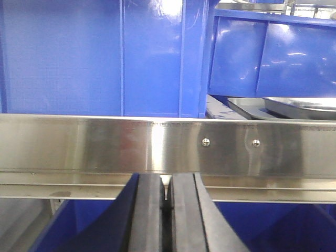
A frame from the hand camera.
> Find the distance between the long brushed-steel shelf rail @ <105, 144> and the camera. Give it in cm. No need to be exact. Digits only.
30
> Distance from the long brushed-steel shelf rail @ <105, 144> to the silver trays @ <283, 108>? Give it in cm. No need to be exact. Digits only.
25
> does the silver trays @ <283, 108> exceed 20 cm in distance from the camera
yes
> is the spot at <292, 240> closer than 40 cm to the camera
no
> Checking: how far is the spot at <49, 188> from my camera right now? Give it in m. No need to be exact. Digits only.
0.30
